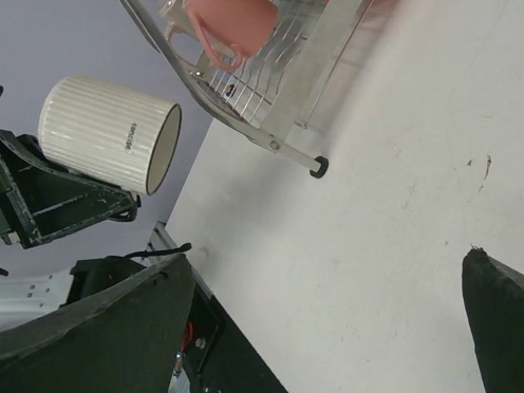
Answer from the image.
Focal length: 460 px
Operator: Suppose a sheet of paper hides the photo's left half. Would most of the white mug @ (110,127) be hidden?
Robot: Yes
Operator: Is the white mug most distant from the right or left edge of the photo?
Robot: Right
